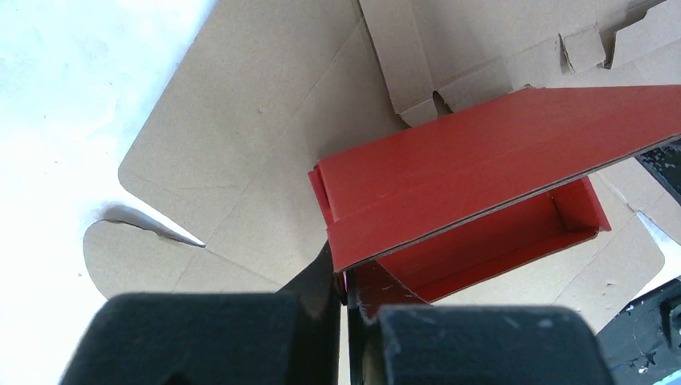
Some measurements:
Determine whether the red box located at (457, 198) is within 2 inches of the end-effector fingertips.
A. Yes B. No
B. No
